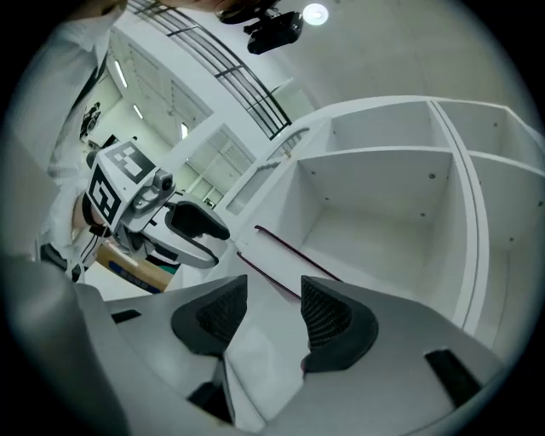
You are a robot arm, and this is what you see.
1. how far is it the point at (251, 331) to the point at (295, 116)
Give it in cm. Roughly is fine. Format: JSON
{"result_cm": 382}
2. how far is it the point at (232, 135) to the point at (276, 324)
Give it in cm. Roughly is fine. Format: JSON
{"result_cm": 226}
3. how far is it the point at (358, 163) to the point at (332, 232)
Give it in cm. Roughly is fine. Format: JSON
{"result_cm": 25}
4. Which one is deeper in the image, the point at (332, 232) or the point at (228, 243)? Format: JSON
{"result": "point at (332, 232)"}
5. please estimate depth for the point at (251, 331)
Give it in cm. Roughly is fine. Format: JSON
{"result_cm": 37}
6. How far does the camera sit from the point at (232, 135) in cm? Roughly is fine. Format: JSON
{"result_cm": 180}
7. How far away does the point at (276, 324) sit from the point where this was shot in cm? Roughly is fine. Format: JSON
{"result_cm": 35}
